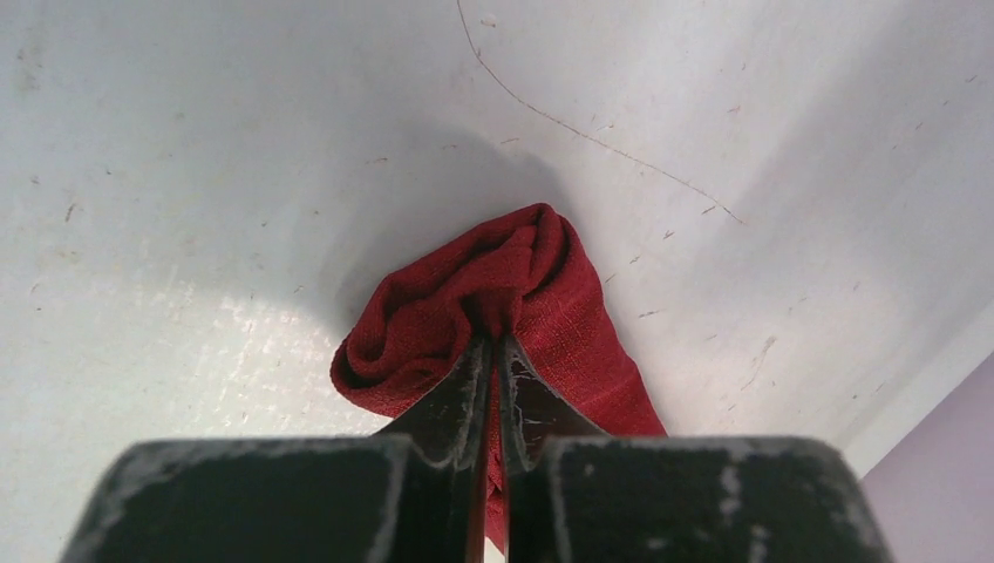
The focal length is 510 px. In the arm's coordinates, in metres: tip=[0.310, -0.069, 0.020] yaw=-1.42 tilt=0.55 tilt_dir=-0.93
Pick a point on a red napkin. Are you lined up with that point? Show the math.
Red napkin: pixel (509, 280)
Going straight down, the gripper lands at: (474, 318)
Gap right in the image ~ 0.003 m
Gap up in the image ~ 0.025 m
Image right, in the arm's axes = (cos(yaw), sin(yaw)) = (cos(-1.42), sin(-1.42)) = (0.150, -0.989)
Image up, in the arm's axes = (-sin(yaw), cos(yaw)) = (0.989, 0.150)
Move = gap right * image right + gap up * image up = 0.003 * (0.150, -0.989) + 0.025 * (0.989, 0.150) = (0.025, 0.001) m
New position = tip + move = (0.310, -0.069) + (0.025, 0.001) = (0.335, -0.068) m
Distance to move = sqrt(0.025**2 + 0.001**2) = 0.025 m
Lined up (within 0.02 m)? 0.025 >= 0.02, so no
